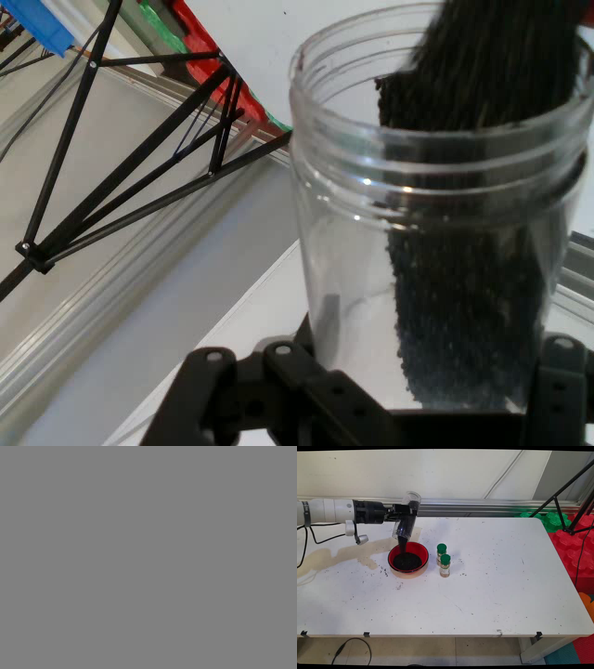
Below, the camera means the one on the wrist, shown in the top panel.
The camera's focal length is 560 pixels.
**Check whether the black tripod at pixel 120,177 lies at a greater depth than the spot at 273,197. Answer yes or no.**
No

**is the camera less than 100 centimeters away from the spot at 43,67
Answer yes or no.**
No

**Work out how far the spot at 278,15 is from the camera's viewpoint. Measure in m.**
0.537 meters

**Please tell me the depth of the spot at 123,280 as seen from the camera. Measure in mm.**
1121 millimeters

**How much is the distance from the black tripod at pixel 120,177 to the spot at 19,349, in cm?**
48.5 centimeters

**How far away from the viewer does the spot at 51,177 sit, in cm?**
87.5 centimeters

